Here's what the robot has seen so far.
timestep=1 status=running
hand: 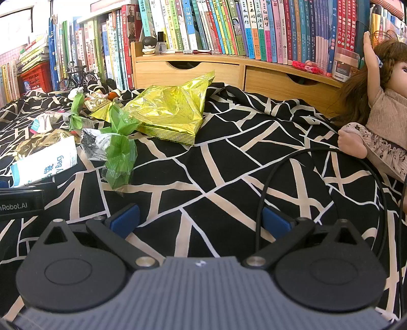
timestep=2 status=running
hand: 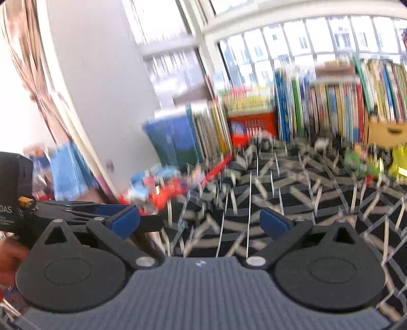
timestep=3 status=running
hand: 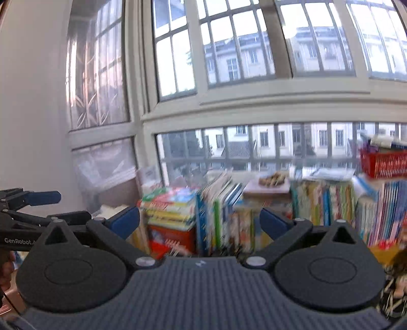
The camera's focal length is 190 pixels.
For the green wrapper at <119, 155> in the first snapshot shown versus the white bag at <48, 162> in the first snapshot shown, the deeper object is the white bag.
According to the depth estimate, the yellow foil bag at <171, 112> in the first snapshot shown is 26 cm from the camera.
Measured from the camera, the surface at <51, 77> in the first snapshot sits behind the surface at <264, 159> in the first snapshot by 24 cm.
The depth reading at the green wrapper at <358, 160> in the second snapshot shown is 42 cm.
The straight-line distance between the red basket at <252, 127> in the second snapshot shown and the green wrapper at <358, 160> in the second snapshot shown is 46 cm.
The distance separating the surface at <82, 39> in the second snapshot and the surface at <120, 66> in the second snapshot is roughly 20 cm.
